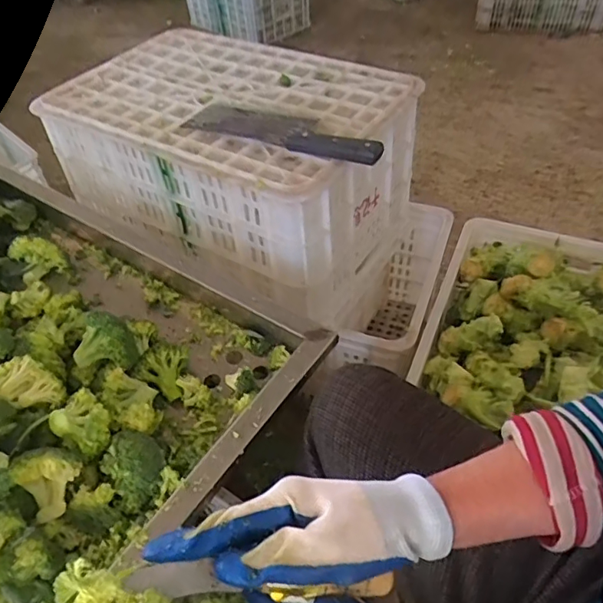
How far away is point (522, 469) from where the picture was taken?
0.328 m

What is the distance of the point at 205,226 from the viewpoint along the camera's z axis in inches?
29.75

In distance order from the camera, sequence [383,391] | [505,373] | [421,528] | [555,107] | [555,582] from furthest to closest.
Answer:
[555,107] → [505,373] → [383,391] → [555,582] → [421,528]

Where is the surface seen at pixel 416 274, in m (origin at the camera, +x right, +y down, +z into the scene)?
(0.253, -0.060, 1.121)

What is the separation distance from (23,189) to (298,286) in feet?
1.666

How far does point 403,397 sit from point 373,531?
7.20 inches

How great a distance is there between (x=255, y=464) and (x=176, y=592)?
22.00 inches

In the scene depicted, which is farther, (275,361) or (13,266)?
(13,266)

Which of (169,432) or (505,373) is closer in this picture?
(169,432)

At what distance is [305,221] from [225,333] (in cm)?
17.3

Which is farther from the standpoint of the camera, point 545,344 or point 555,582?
point 545,344

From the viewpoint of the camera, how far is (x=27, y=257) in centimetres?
75.5

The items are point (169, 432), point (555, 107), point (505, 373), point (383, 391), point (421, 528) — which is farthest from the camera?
point (555, 107)

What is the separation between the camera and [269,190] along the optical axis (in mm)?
608

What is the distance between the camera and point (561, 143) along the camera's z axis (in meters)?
1.699

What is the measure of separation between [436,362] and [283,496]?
0.505m

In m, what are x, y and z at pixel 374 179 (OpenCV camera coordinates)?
(0.107, -0.178, 0.750)

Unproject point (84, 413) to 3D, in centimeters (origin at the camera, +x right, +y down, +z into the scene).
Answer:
(-21.6, 11.1, 50.9)

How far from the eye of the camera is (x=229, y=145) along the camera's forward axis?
69.2 cm

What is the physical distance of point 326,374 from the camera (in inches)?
35.93

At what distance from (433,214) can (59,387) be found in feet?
2.441

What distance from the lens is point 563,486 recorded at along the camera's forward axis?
0.313 meters

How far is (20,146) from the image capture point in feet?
4.359
